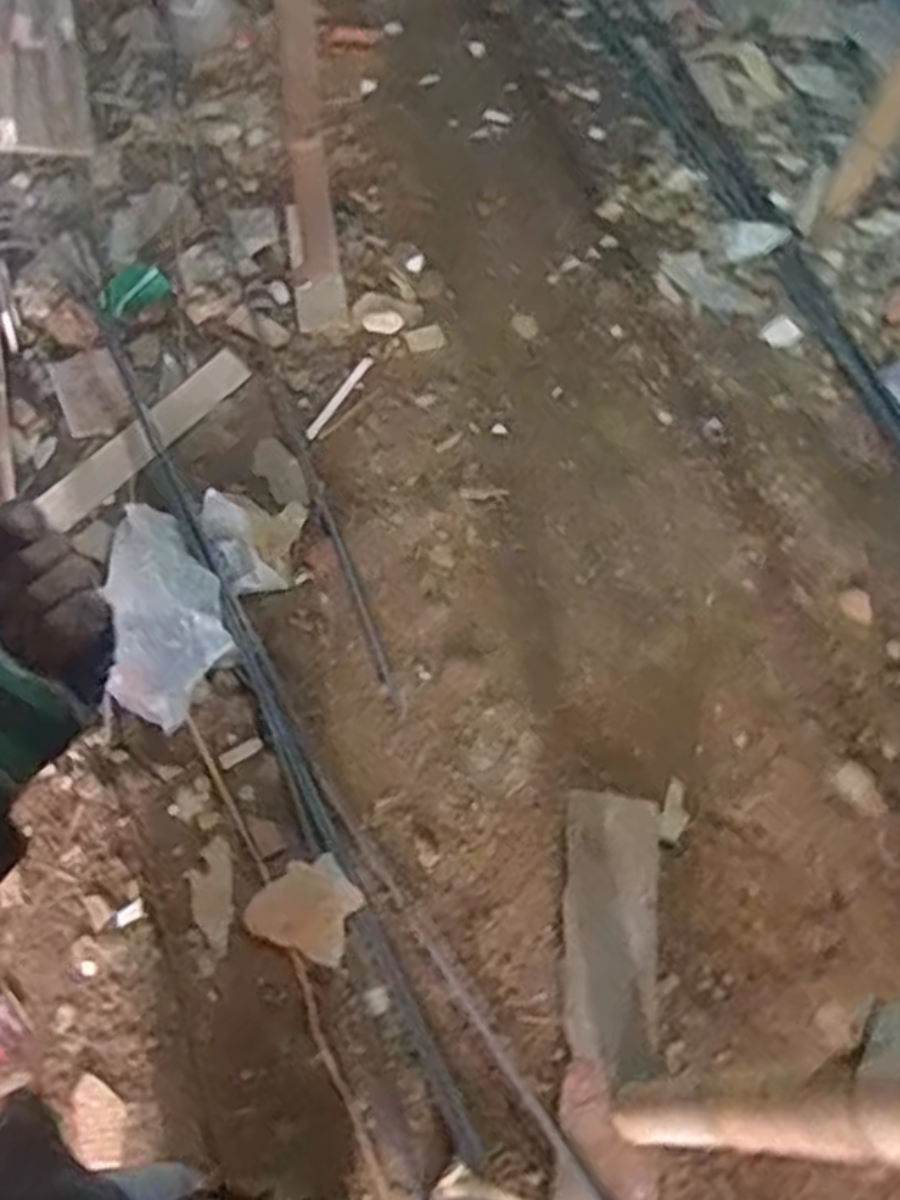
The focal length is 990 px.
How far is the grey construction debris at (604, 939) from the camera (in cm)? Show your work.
Opposite edges: (612, 793), (614, 1089)
Physical size ≈ 41.4 cm
Apparent size = √((614 - 612)² + (1089 - 793)²) = 296 px
Depth = focal length · physical size / apparent size = 990 · 41.4 / 296 = 138.5 cm
